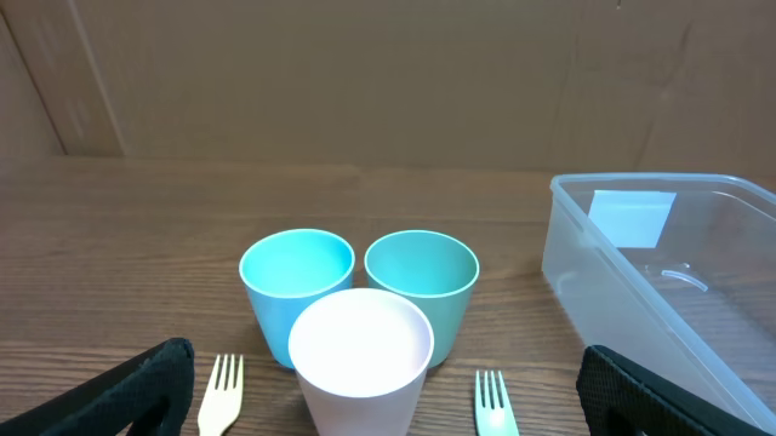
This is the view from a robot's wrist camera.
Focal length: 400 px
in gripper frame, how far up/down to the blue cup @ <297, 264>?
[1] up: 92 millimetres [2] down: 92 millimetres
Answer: [2] down: 92 millimetres
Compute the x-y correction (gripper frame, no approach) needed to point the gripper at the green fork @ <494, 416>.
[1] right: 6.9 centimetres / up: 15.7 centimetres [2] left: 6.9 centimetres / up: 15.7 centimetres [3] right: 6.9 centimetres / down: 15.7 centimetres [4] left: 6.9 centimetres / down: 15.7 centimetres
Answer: [3] right: 6.9 centimetres / down: 15.7 centimetres
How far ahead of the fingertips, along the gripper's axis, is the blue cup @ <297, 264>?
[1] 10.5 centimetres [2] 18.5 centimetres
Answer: [2] 18.5 centimetres
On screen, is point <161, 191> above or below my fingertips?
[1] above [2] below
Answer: [1] above
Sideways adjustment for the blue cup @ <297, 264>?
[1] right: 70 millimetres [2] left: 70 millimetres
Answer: [2] left: 70 millimetres
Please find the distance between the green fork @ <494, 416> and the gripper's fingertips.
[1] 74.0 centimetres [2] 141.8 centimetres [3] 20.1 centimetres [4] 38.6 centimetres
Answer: [3] 20.1 centimetres
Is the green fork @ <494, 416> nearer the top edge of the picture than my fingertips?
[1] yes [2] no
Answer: [2] no
